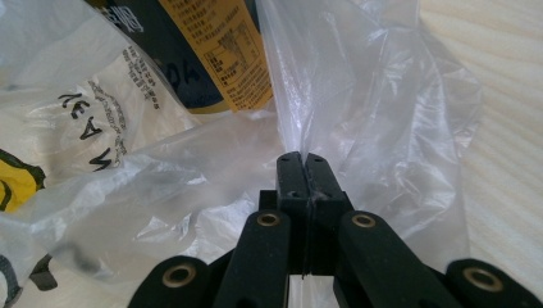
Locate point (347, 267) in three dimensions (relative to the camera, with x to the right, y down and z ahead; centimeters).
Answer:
(1.9, 2.8, 6.7)

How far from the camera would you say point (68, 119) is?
0.186 meters

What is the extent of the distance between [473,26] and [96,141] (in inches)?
8.84

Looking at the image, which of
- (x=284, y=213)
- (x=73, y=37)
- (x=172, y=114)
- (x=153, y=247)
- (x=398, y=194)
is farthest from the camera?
(x=73, y=37)

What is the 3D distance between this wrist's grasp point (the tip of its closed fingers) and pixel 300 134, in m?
0.017

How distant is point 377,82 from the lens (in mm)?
129

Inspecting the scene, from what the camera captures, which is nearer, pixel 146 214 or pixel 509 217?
pixel 509 217

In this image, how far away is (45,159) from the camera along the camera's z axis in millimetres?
180

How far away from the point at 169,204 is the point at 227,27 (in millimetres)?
88

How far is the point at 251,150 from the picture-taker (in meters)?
0.136

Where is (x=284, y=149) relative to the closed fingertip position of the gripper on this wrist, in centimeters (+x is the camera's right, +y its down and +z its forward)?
(-0.2, -0.9, 1.5)

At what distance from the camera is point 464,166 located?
4.37 inches

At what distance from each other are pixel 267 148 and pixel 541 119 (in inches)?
4.73

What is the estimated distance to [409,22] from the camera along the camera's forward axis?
0.142 meters

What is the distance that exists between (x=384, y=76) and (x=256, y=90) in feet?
0.200

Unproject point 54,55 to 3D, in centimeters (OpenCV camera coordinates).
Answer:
(-16.9, -7.6, 21.5)

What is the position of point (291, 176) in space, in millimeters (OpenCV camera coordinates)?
(6, 7, 86)

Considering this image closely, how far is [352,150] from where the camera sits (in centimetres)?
11.9

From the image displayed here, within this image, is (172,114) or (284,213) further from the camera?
(172,114)

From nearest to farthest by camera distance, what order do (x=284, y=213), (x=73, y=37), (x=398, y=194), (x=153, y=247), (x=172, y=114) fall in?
(x=284, y=213), (x=398, y=194), (x=153, y=247), (x=172, y=114), (x=73, y=37)

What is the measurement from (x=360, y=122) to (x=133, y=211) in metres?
0.117

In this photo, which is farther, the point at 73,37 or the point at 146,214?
the point at 73,37

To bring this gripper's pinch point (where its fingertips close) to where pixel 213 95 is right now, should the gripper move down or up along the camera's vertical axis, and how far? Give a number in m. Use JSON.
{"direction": "up", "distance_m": 0.032}

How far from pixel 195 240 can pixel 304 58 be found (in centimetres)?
9.6

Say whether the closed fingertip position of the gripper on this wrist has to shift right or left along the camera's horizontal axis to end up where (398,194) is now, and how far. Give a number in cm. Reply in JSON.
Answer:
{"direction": "right", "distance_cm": 3.9}

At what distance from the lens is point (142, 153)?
148 millimetres

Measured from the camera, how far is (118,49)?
0.197 meters
